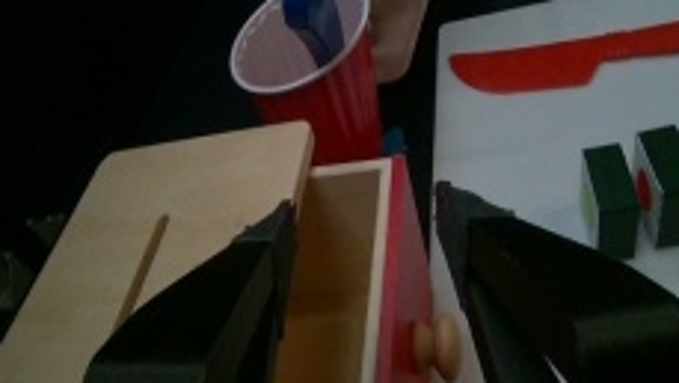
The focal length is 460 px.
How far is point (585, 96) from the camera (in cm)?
30.2
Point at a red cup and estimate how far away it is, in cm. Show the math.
Pixel: (339, 99)
Edge pixels: (236, 77), (372, 65)
Span in pixels = sqrt((372 - 236)^2 + (77 - 65)^2) = 137 px
Physical span ≈ 8.2 cm
Distance = focal length * physical span / span in pixels = 460 * 8.2 / 137 = 27.5 cm
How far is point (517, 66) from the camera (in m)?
0.336
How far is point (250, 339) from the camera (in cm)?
9.7
